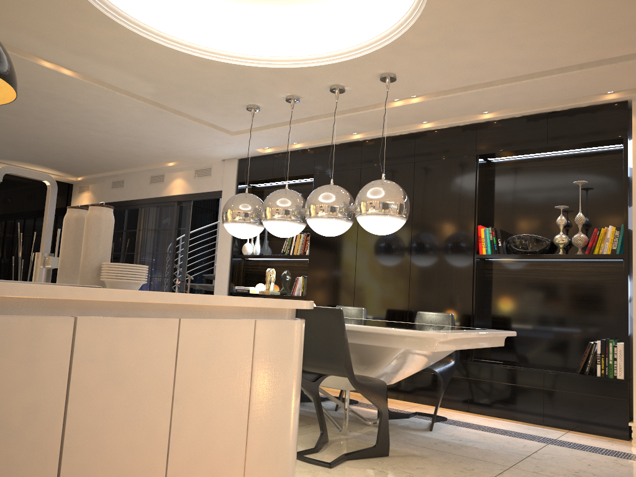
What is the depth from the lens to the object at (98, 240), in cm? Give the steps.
Edge pixels: (101, 204), (92, 285)
Real size across the line of sight: about 20.7 cm
Size in pixels = sqrt((101 - 92)^2 + (285 - 204)^2) = 81 px
Focal length: about 550 px
Depth = focal length * real size / size in pixels = 550 * 20.7 / 81 = 140.6 cm
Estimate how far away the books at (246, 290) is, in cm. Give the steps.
Edge pixels: (234, 289), (258, 291)
Real size across the line of sight: about 29.5 cm
Size in pixels = sqrt((258 - 234)^2 + (291 - 289)^2) = 24 px
Depth = focal length * real size / size in pixels = 550 * 29.5 / 24 = 676.0 cm
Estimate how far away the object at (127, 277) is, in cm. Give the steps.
Edge pixels: (100, 274), (147, 277)
Real size across the line of sight: about 11.7 cm
Size in pixels = sqrt((147 - 100)^2 + (277 - 274)^2) = 47 px
Depth = focal length * real size / size in pixels = 550 * 11.7 / 47 = 136.9 cm
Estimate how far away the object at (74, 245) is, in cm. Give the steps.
Edge pixels: (76, 206), (66, 284)
Real size across the line of sight: about 21.0 cm
Size in pixels = sqrt((76 - 66)^2 + (284 - 206)^2) = 79 px
Depth = focal length * real size / size in pixels = 550 * 21.0 / 79 = 146.2 cm
